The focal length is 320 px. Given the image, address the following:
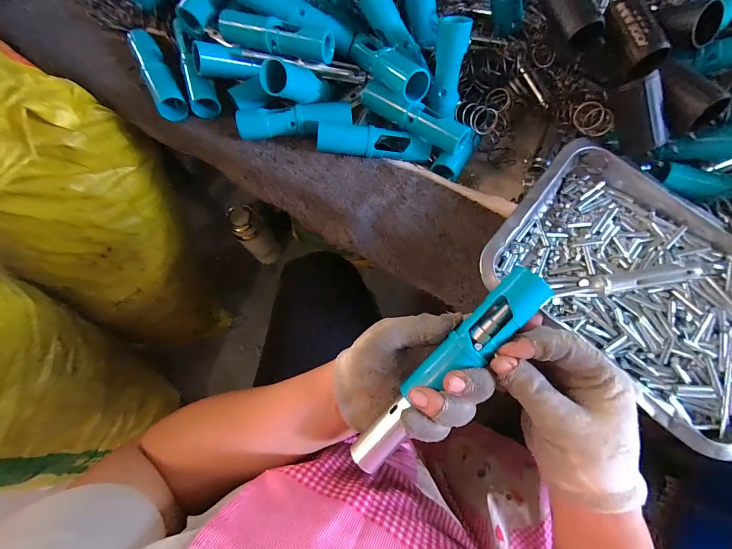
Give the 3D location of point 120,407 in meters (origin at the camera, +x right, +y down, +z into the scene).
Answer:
(-0.472, 0.256, 0.622)

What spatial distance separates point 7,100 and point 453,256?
491 mm

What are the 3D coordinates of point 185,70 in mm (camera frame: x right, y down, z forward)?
(-198, -224, 354)

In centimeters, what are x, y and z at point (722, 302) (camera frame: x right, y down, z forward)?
(30.2, 2.3, 27.2)

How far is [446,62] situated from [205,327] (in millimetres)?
788

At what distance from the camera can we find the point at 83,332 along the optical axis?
22.29 inches

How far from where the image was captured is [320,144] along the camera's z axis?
32.6 cm

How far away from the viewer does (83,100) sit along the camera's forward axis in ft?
1.24

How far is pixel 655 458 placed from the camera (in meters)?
0.58

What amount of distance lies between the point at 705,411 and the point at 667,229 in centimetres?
15.8

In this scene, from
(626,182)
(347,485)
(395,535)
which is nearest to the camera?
(395,535)

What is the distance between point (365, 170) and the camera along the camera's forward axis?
13.66 inches

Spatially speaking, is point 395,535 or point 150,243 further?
point 150,243

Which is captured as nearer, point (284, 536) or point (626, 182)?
point (284, 536)

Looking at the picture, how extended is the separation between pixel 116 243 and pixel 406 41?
51.0cm

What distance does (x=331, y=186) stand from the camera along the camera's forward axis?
0.34 metres

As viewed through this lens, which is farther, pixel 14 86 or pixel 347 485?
pixel 14 86

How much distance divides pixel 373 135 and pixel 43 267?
59.2cm

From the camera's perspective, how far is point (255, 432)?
0.28m

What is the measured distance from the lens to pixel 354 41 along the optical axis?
1.140ft

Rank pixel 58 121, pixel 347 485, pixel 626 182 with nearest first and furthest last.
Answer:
1. pixel 347 485
2. pixel 626 182
3. pixel 58 121

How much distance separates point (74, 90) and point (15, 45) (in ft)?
0.46

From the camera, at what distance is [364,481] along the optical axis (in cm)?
25.4
